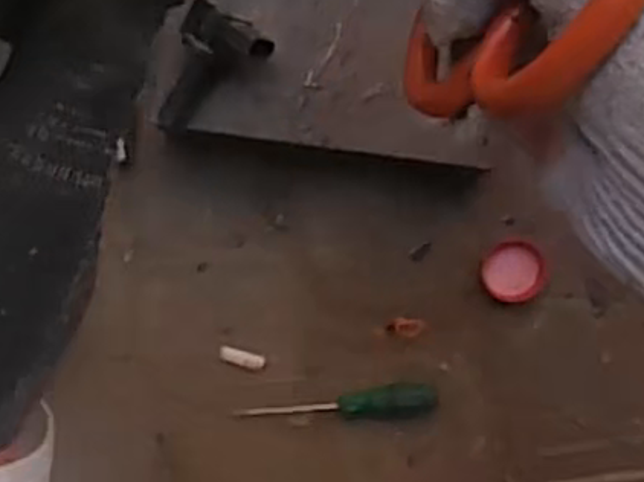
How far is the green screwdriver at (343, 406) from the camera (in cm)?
72.7
